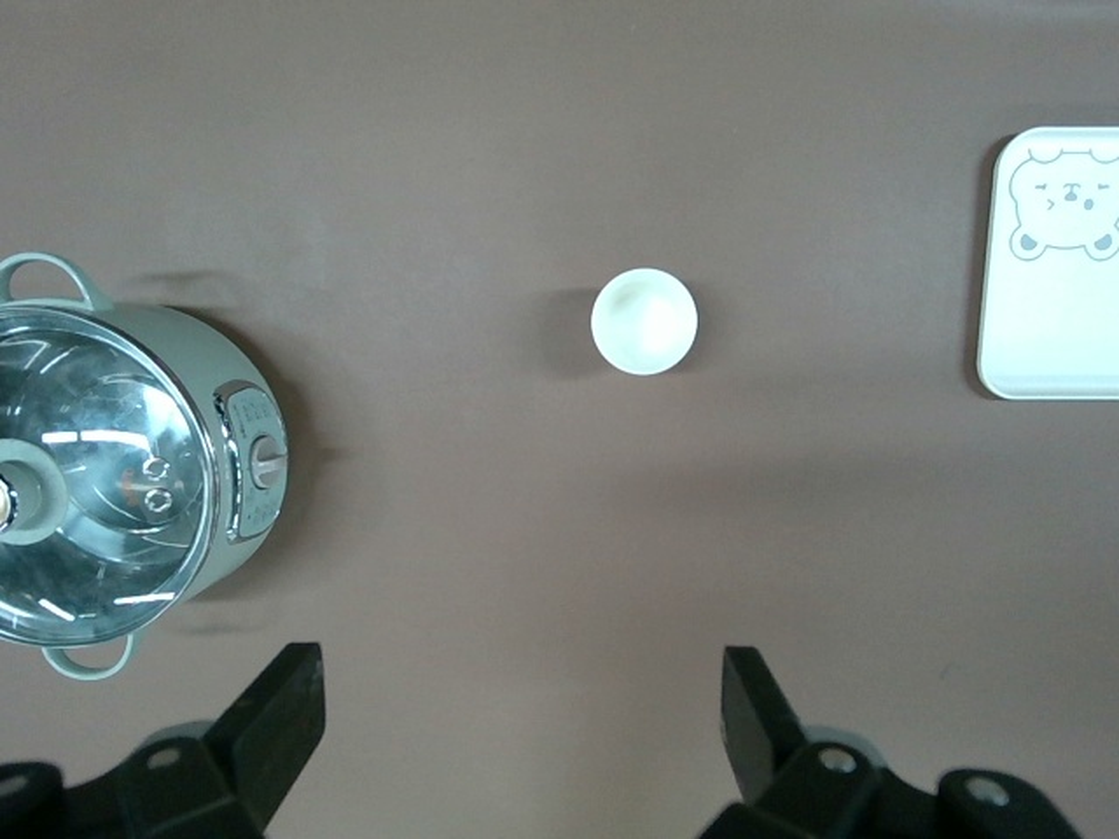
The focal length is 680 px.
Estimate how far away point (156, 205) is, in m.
0.57
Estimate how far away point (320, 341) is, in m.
0.58
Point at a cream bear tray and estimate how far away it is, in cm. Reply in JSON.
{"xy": [1055, 298], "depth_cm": 56.8}
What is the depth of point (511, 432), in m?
0.59
